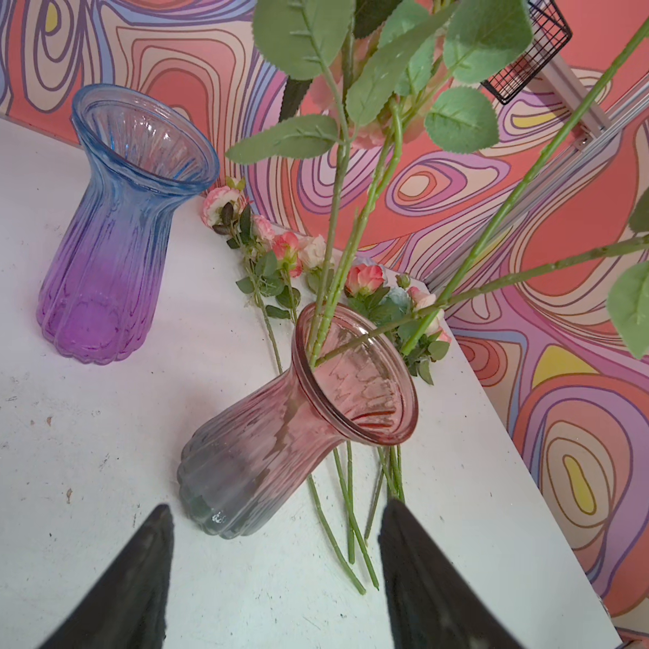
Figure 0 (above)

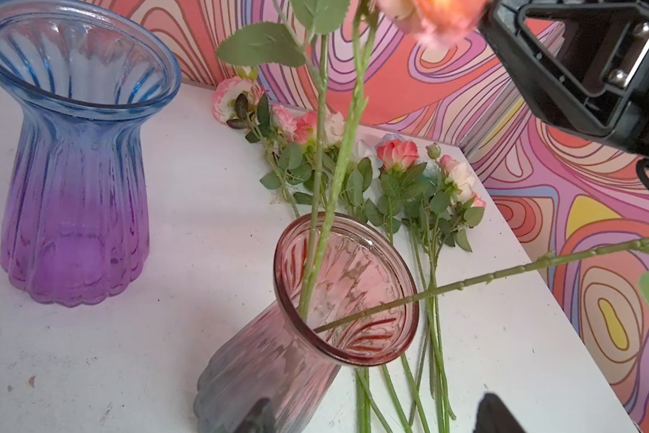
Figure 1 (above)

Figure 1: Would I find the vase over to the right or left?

Left

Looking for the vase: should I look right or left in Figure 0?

Left

